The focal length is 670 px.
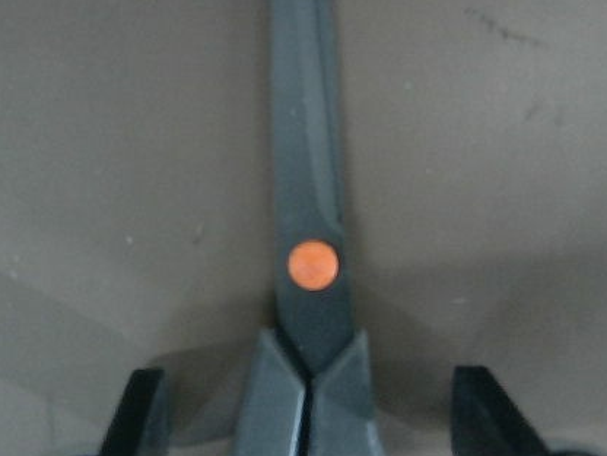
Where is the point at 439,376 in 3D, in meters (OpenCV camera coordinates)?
(0.030, 0.032, 0.151)

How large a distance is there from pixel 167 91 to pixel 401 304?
6.7cm

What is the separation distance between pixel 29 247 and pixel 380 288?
0.247 ft

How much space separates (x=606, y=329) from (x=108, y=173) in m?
0.112

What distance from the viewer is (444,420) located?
0.503 feet

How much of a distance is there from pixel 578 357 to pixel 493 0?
7.8 centimetres

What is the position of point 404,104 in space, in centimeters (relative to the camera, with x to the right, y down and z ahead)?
(2.1, -2.5, 13.9)

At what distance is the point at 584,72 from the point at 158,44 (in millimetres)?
87

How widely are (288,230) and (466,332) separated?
0.045 metres

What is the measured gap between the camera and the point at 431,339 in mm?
149

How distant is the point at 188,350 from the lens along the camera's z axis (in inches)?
5.78

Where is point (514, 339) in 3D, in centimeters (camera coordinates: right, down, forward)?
(4.5, 2.4, 15.0)

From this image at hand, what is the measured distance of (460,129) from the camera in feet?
0.462

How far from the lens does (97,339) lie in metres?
0.145

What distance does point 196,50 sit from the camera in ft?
0.442

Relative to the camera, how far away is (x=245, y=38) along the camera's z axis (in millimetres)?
135

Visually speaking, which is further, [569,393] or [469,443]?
[569,393]

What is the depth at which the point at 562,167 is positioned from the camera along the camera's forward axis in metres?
0.143

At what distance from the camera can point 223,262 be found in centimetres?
14.3
